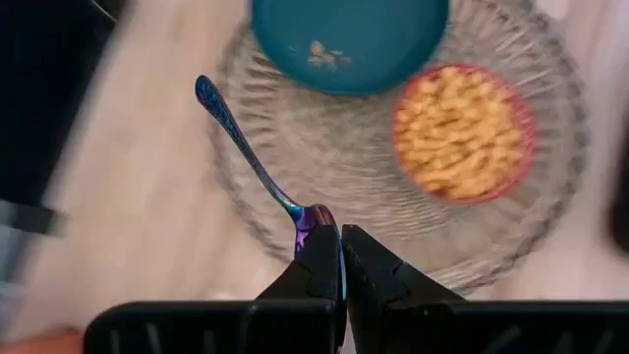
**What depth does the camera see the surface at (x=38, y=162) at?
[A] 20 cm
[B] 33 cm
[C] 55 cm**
B

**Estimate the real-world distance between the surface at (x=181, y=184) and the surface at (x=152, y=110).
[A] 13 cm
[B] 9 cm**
B

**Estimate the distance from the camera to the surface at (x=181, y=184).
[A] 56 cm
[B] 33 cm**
B

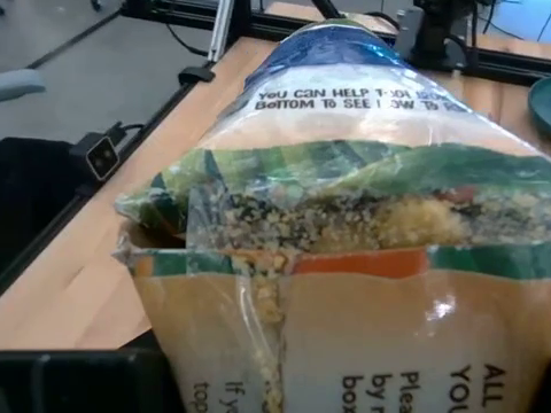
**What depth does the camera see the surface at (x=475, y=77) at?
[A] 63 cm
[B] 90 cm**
A

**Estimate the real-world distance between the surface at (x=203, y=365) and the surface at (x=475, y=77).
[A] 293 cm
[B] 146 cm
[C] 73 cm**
C

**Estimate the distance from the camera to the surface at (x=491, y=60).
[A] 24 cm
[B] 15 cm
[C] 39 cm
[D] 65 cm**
D

